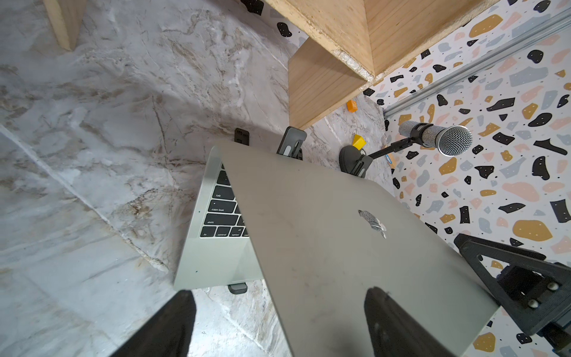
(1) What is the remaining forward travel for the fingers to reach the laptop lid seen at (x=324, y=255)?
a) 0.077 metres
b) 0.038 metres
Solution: b)
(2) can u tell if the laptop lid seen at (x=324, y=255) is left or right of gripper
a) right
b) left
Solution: a)
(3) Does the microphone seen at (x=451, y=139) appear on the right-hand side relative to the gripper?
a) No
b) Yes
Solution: b)
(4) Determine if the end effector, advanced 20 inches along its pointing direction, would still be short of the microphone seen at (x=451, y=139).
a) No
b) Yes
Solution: a)
